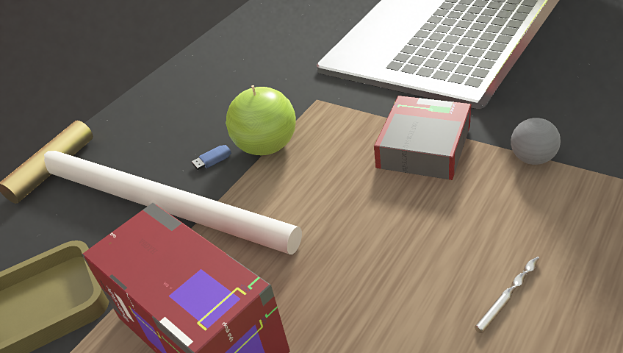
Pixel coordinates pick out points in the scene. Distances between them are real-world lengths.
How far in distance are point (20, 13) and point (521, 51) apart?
3.254m

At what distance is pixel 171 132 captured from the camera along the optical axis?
0.690m

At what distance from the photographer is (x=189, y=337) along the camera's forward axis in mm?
379

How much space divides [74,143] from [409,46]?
40.1 cm

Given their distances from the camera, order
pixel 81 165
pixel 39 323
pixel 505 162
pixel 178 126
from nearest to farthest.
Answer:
pixel 39 323, pixel 505 162, pixel 81 165, pixel 178 126

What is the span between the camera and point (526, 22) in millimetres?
739

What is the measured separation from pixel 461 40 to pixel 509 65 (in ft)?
0.485

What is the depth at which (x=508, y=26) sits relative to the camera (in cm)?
73.6

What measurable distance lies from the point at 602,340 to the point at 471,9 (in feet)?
1.577

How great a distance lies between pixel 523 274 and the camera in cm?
47.1

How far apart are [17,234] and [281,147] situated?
272 millimetres

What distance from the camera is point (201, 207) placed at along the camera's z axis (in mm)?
550

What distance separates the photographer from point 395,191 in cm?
56.6

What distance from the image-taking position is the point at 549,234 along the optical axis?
50.4 centimetres

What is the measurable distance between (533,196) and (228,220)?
0.270m

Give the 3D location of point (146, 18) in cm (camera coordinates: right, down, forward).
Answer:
(-80.5, -76.9, 297.3)

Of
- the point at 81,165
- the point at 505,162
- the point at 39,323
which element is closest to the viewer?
the point at 39,323

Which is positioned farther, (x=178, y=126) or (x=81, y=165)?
(x=178, y=126)

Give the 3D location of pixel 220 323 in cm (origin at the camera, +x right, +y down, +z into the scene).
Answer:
(-5.7, 9.2, 38.4)

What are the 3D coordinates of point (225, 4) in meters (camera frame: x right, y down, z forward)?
(-0.422, -0.842, 2.976)

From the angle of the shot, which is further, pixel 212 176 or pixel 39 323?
pixel 212 176

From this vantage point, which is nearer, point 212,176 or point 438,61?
point 212,176

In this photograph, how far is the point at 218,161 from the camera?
635mm
